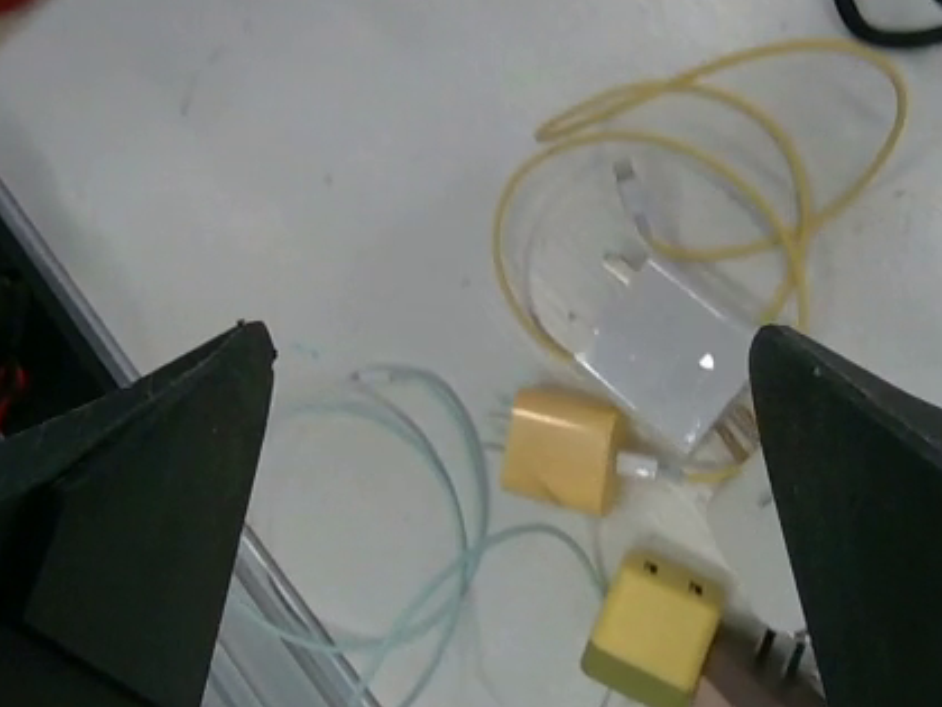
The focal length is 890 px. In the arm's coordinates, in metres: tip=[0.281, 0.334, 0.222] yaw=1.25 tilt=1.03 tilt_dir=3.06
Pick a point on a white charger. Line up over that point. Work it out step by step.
White charger: at (665, 357)
Spot straight below the gripper: (701, 341)
Error right in the picture ≈ -0.014 m
Error up in the picture ≈ -0.006 m
Picture right, in the arm's axes = (cos(yaw), sin(yaw)) = (cos(1.25), sin(1.25)) = (0.315, 0.949)
Picture up, in the arm's axes = (-sin(yaw), cos(yaw)) = (-0.949, 0.315)
Move = error right × picture right + error up × picture up = -0.014 × (0.315, 0.949) + (-0.006) × (-0.949, 0.315) = (0.001, -0.015) m
Goal = tip + move = (0.281, 0.334) + (0.001, -0.015) = (0.282, 0.319) m
Distance to move = √(0.001² + (-0.015)²) = 0.015 m
Lined up to begin with (within 0.02 m)? 0.015 < 0.02, so yes
